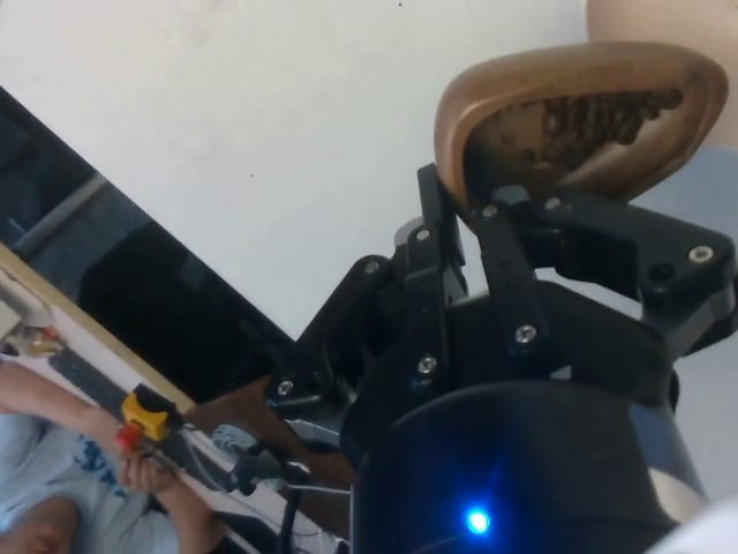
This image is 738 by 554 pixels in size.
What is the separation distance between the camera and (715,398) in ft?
1.590

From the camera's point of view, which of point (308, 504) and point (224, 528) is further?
point (224, 528)

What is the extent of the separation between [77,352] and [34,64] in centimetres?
84.3

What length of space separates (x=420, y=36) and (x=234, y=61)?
0.149m

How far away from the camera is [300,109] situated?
1.580 feet

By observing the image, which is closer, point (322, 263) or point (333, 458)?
point (322, 263)

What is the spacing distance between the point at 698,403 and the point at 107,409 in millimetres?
1246

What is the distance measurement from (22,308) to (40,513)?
0.631 meters

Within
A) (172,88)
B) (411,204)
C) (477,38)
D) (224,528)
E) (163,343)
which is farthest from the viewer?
(224,528)

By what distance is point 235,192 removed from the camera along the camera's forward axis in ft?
1.940

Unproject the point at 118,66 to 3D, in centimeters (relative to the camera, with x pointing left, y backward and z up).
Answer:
(19.5, -54.6, 17.2)

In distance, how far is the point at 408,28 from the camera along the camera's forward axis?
0.394 metres

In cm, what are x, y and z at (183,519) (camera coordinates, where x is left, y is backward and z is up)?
(44.5, -167.6, -54.8)

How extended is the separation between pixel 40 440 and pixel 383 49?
1.560 m

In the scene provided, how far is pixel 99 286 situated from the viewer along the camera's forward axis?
1620 millimetres

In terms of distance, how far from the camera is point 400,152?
465mm

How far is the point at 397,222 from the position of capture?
1.693ft

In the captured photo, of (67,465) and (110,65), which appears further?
(67,465)

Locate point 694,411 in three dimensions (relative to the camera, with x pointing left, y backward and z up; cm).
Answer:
(-23.1, -50.5, -8.7)

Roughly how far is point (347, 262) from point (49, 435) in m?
1.372

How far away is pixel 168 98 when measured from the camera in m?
0.544

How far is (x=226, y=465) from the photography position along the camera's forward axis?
1.349 metres

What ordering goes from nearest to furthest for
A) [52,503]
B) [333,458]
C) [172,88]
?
1. [172,88]
2. [333,458]
3. [52,503]
